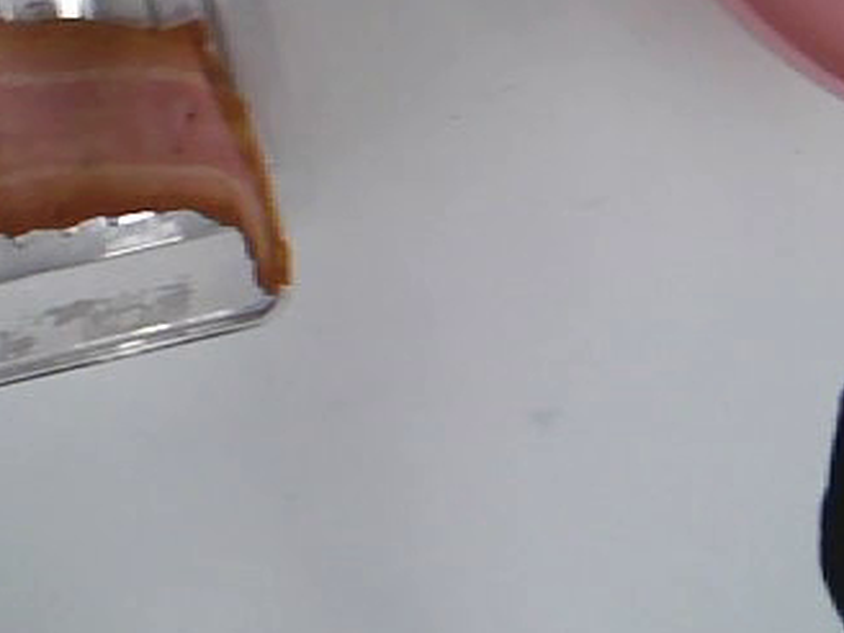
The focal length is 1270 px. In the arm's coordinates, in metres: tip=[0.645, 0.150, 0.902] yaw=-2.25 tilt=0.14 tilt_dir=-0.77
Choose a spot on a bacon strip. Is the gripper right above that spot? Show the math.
Bacon strip: pixel (55, 124)
Where the gripper would land: (293, 110)
Error right in the picture ~ -0.052 m
Error up in the picture ~ -0.002 m
Picture right, in the arm's axes = (cos(yaw), sin(yaw)) = (cos(-2.25), sin(-2.25)) = (-0.628, -0.778)
Picture up, in the arm's axes = (-sin(yaw), cos(yaw)) = (0.778, -0.628)
Move = error right * picture right + error up * picture up = -0.052 * (-0.628, -0.778) + (-0.002) * (0.778, -0.628) = (0.031, 0.042) m
Goal = tip + move = (0.645, 0.150) + (0.031, 0.042) = (0.676, 0.192) m
Length of the move = sqrt(0.031**2 + 0.042**2) = 0.052 m
Lined up (within 0.02 m)? 0.052 >= 0.02, so no
